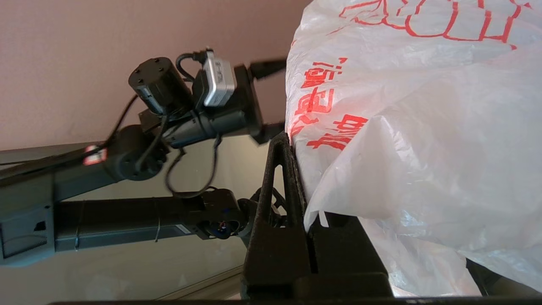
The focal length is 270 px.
[INFO] estimated depth of pixel 266,54: 615 mm.
